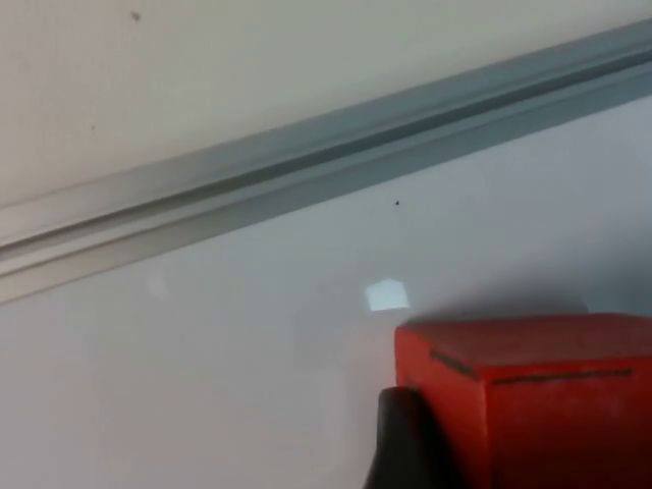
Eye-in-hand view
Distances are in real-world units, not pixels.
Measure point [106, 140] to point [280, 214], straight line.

approx. 3.9 centimetres

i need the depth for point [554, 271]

approx. 15.2 centimetres

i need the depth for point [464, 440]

approx. 9.5 centimetres

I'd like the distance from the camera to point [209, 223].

approx. 13.3 centimetres

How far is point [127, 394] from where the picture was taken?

approx. 12.9 centimetres

